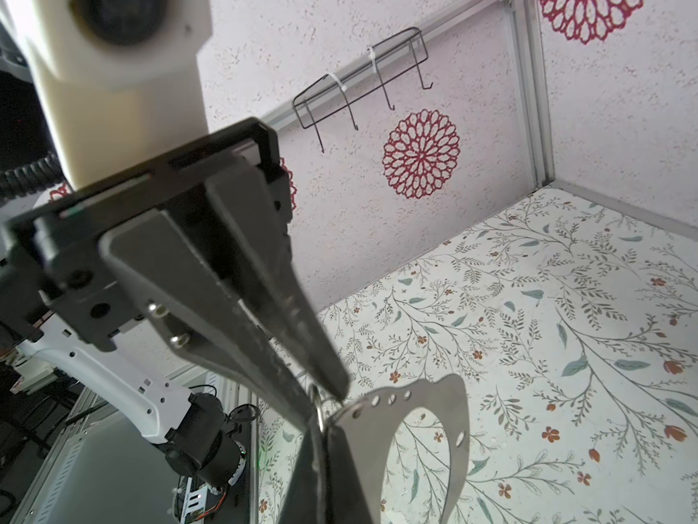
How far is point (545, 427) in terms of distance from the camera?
39.9 cm

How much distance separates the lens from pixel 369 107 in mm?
637

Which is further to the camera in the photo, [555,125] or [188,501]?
[555,125]

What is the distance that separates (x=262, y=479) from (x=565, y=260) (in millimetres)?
571

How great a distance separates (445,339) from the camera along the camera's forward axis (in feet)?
1.783

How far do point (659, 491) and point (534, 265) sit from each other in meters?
0.319

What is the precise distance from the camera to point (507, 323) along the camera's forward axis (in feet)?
1.701

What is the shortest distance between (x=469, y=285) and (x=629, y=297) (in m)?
0.213

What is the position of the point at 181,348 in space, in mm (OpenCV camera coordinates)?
(-65, 31, 124)

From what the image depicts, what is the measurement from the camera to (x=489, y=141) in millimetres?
728

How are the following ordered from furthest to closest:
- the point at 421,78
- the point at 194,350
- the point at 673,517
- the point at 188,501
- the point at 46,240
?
the point at 421,78
the point at 188,501
the point at 673,517
the point at 194,350
the point at 46,240

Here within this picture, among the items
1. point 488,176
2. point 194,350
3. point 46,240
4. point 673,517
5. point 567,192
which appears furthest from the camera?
point 488,176

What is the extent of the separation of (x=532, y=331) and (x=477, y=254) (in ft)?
0.640

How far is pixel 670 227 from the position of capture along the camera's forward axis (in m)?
0.530

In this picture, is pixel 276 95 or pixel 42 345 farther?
pixel 276 95

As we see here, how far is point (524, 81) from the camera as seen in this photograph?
0.676m

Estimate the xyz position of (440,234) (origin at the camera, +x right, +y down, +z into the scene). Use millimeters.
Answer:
(211, -62, 798)

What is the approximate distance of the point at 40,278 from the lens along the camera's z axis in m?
0.098

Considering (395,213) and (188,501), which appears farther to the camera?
(395,213)

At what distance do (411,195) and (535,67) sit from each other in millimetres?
315

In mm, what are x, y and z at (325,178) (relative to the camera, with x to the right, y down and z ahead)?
(-50, -161, 675)

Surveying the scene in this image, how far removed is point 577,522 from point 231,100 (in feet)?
2.281

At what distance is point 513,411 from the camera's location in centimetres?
42.5
